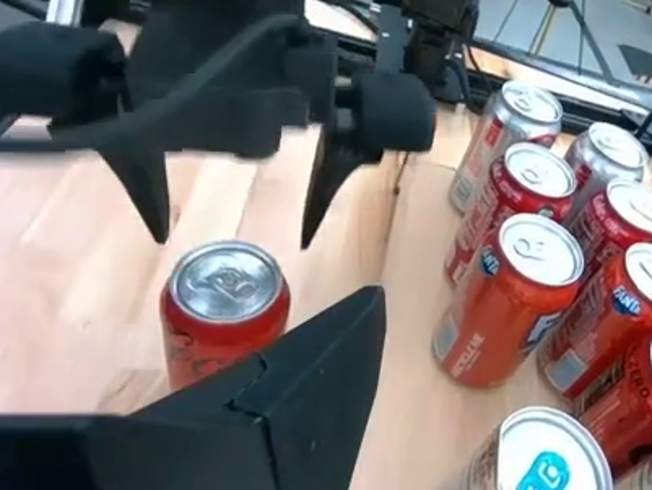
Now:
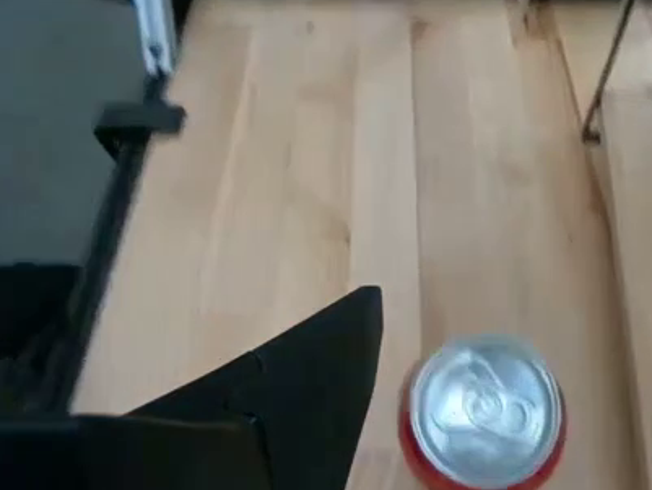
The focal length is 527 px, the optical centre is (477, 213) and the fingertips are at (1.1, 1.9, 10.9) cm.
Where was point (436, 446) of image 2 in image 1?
[184, 293]
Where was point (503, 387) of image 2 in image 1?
[242, 272]
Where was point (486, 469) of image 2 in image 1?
[217, 312]
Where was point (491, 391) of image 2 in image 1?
[235, 271]
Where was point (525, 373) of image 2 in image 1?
[263, 267]
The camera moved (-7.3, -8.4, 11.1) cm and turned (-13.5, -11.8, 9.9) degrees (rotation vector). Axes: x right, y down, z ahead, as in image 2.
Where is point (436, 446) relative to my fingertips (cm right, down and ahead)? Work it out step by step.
Same point in image 1: (184, 293)
Lens distortion: small
Corrected for the turn = (184, 293) rotated by (13.5, 11.8, -9.9) degrees = (322, 202)
Disparity in y = 202 - 446 = -244 px
Pixels from centre = 202 - 213 = -11 px
Depth = (focal length * move down - pixels from centre * move ahead) / disparity = (527 * (-8.4) - (-11) * 11.1) / (-244) = (-4426.8 - (-122.1)) / (-244) = -4304.7 / (-244) = 17.6 cm
Right of the camera = (x - centre x) * depth / focal length = (436 - 477) * 17.6 / 527 = -1.4 cm
Down from the camera = (y - centre y) * depth / focal length = (446 - 213) * 17.6 / 527 = 7.8 cm
Offset = (right, down, depth) - fingertips = (-1.4, 7.8, 17.6) - (1.1, 1.9, 10.9) = (-2.5, 5.9, 6.7) cm
Is that point where the fingertips would close? no
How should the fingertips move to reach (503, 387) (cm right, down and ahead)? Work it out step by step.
Same point in image 1: (242, 272)
Lens distortion: small
Corrected for the turn = (242, 272) rotated by (13.5, 11.8, -9.9) degrees = (366, 176)
Disparity in y = 176 - 387 = -211 px
Pixels from centre = 176 - 213 = -37 px
Depth = (focal length * move down - pixels from centre * move ahead) / disparity = (527 * (-8.4) - (-37) * 11.1) / (-211) = (-4426.8 - (-410.7)) / (-211) = -4016.1 / (-211) = 19.0 cm
Right of the camera = (x - centre x) * depth / focal length = (503 - 477) * 19.0 / 527 = 0.9 cm
Down from the camera = (y - centre y) * depth / focal length = (387 - 213) * 19.0 / 527 = 6.3 cm
Offset = (right, down, depth) - fingertips = (0.9, 6.3, 19.0) - (1.1, 1.9, 10.9) = (-0.2, 4.4, 8.1) cm
Is that point where the fingertips would close? no
